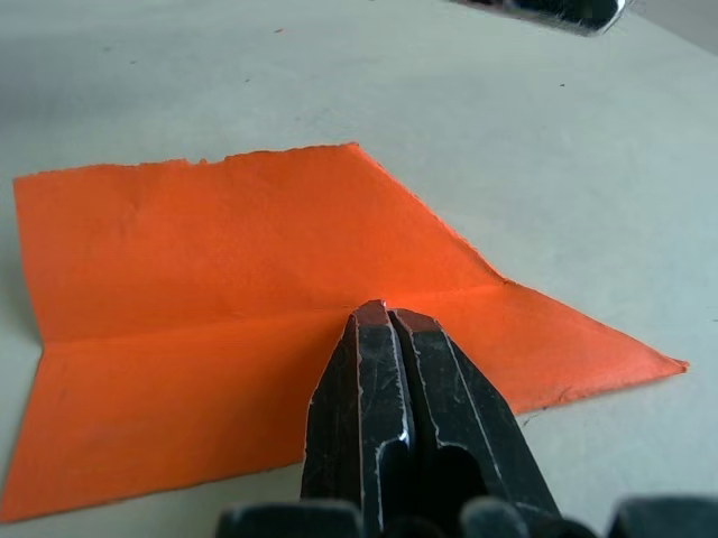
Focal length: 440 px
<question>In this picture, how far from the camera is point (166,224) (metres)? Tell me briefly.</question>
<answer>Point (166,224) lies at roughly 0.109 m from the camera.</answer>
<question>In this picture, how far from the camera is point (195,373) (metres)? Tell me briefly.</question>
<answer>Point (195,373) lies at roughly 0.097 m from the camera.</answer>
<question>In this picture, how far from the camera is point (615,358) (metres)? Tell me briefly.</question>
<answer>Point (615,358) lies at roughly 0.107 m from the camera.</answer>
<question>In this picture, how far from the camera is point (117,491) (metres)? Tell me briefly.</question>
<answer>Point (117,491) lies at roughly 0.082 m from the camera.</answer>
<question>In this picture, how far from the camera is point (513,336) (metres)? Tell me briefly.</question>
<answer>Point (513,336) lies at roughly 0.103 m from the camera.</answer>
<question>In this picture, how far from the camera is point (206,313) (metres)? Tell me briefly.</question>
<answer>Point (206,313) lies at roughly 0.103 m from the camera.</answer>
